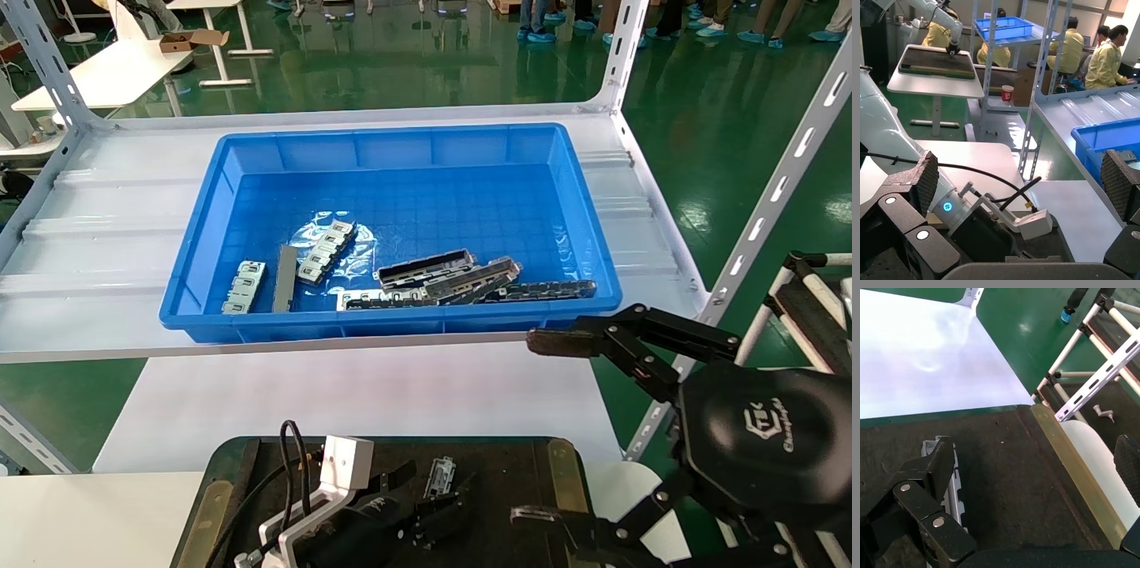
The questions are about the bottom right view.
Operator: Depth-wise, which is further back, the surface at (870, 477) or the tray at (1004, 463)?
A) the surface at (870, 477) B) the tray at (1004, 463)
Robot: B
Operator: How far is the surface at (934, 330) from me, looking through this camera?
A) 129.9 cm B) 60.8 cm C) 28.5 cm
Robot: B
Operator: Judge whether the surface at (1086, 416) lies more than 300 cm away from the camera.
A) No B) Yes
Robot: A
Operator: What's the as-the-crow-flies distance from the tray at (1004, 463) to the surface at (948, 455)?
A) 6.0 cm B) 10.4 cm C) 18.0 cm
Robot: C
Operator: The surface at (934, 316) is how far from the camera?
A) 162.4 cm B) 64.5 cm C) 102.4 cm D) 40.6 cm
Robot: B
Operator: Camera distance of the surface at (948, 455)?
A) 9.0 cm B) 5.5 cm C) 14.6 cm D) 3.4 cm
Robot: C
